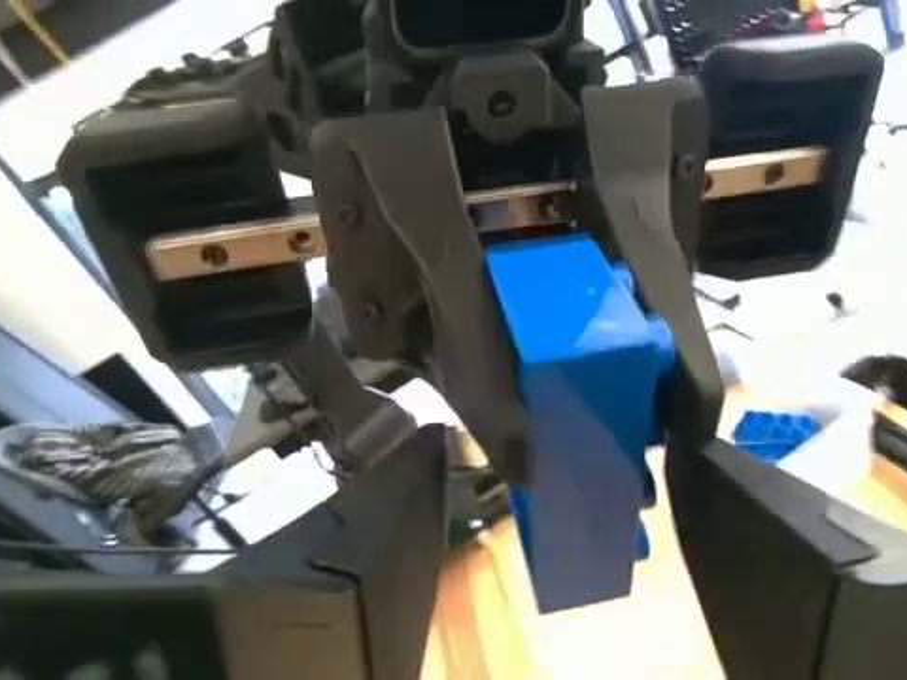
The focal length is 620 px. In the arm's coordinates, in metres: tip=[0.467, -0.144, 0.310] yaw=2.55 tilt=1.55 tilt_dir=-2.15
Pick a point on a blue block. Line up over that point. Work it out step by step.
Blue block: at (596, 352)
Where the gripper would land: (564, 446)
Error right in the picture ≈ 0.012 m
Error up in the picture ≈ -0.007 m (measured in the arm's xy plane; from this camera angle, the point appears above the landing spot)
Picture right, in the arm's axes = (cos(yaw), sin(yaw)) = (cos(2.55), sin(2.55)) = (-0.830, 0.558)
Picture up, in the arm's axes = (-sin(yaw), cos(yaw)) = (-0.558, -0.830)
Move = error right × picture right + error up × picture up = 0.012 × (-0.830, 0.558) + (-0.007) × (-0.558, -0.830) = (-0.006, 0.013) m
New position = tip + move = (0.467, -0.144) + (-0.006, 0.013) = (0.461, -0.131) m
Distance to move = √((-0.006)² + 0.013²) = 0.014 m
Lined up before moving (within 0.02 m)? 0.014 < 0.02, so yes
